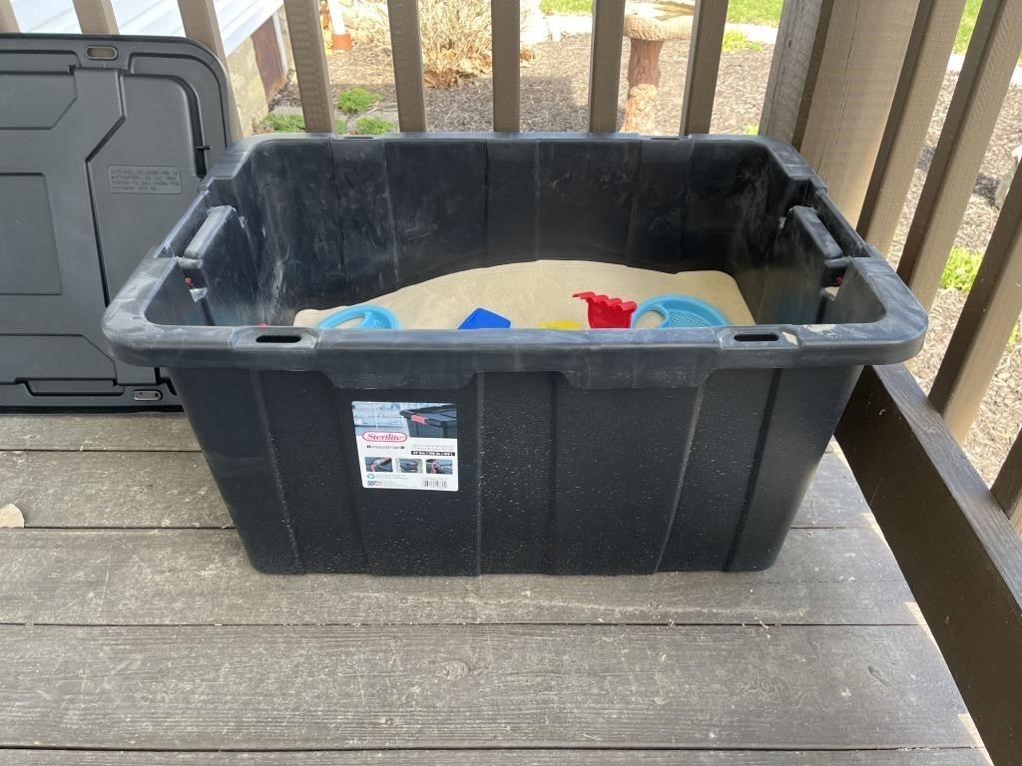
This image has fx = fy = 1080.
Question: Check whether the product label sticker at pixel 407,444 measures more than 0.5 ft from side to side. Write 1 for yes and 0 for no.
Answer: 0

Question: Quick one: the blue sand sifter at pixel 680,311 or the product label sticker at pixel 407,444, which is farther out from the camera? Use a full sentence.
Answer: Of the product label sticker at pixel 407,444 and the blue sand sifter at pixel 680,311, the more distant from the viewpoint is the blue sand sifter.

